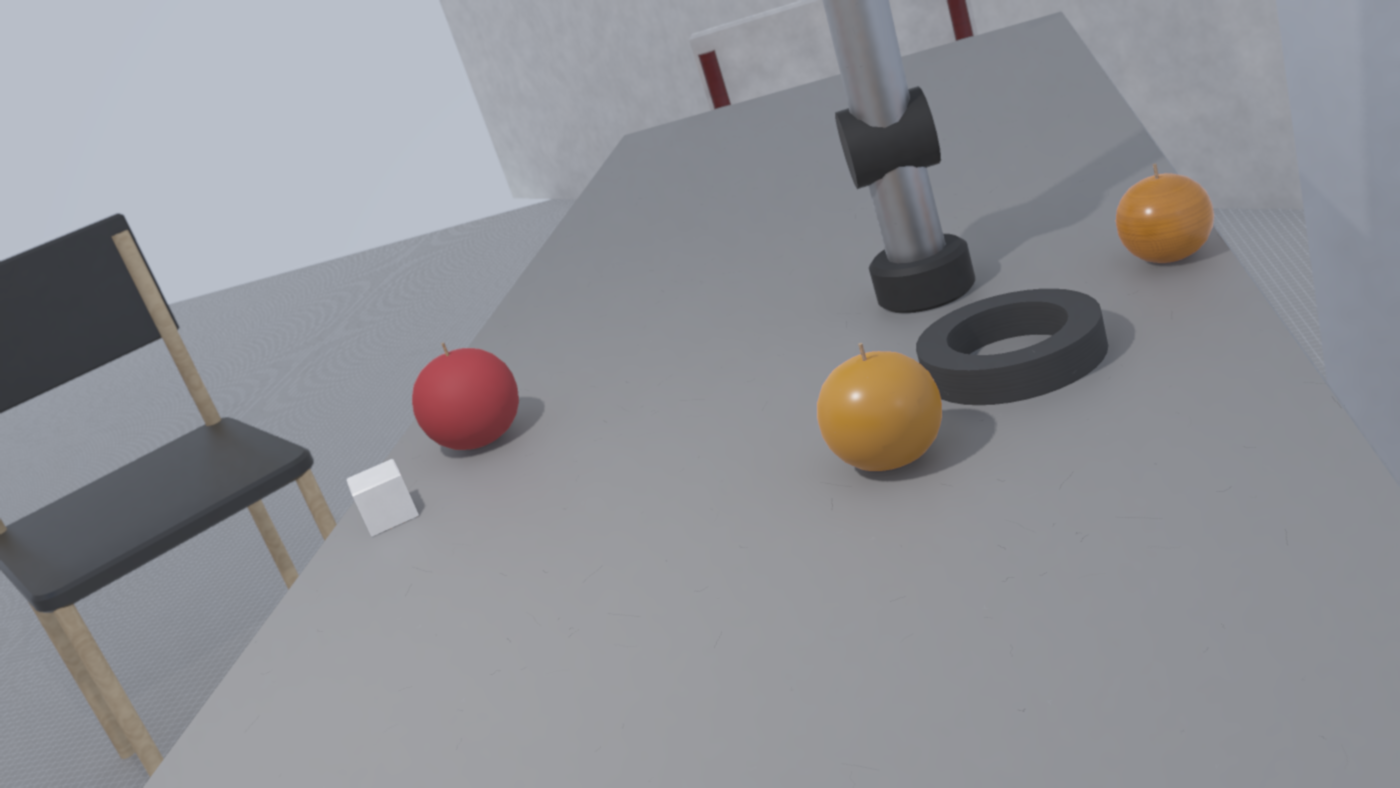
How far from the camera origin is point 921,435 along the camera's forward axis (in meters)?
0.72

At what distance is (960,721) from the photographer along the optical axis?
538 millimetres

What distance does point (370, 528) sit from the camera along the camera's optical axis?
2.901 ft

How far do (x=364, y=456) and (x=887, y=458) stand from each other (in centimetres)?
272.4

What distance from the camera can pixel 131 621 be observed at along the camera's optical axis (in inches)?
110.18

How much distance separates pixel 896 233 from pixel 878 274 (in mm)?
33

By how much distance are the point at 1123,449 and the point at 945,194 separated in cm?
53.9

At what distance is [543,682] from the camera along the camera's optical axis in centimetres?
66.0

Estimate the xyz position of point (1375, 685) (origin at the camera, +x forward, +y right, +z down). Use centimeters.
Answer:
(48.6, 25.1, 10.8)

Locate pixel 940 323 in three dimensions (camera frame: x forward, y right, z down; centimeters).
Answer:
(85.9, 15.8, -4.6)

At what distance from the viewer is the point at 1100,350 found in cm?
79.1

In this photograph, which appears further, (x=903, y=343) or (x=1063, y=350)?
(x=903, y=343)

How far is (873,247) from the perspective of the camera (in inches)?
43.94

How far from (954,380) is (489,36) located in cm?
461.4

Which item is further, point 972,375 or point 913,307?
point 913,307

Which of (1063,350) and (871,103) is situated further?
(871,103)

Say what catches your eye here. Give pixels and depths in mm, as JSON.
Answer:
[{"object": "cube", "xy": [382, 497], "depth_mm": 881}]

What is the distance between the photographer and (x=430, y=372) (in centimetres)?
94.7
